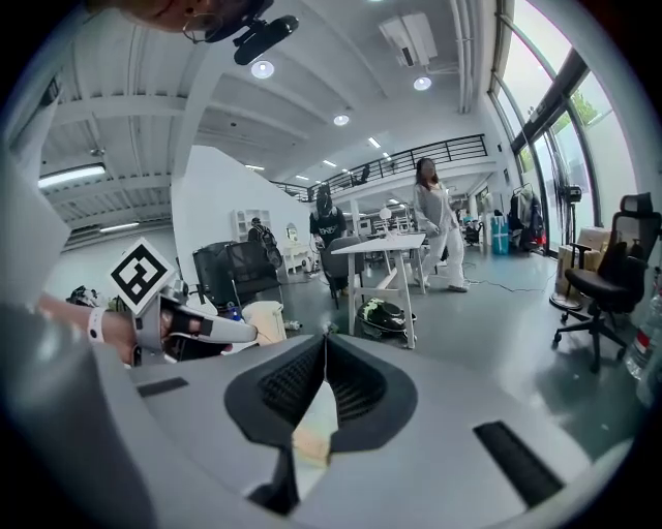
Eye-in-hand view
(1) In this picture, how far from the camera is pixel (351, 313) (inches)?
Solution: Estimated at 47.5 inches.
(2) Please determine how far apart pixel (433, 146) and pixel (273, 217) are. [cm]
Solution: 562.1 centimeters or so.
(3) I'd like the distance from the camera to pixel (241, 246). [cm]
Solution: 206.5 centimeters.
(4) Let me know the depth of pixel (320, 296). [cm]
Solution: About 230.8 centimeters.
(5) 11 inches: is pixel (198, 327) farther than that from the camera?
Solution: no
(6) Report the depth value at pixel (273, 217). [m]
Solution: The camera is 4.131 meters from pixel (273, 217).
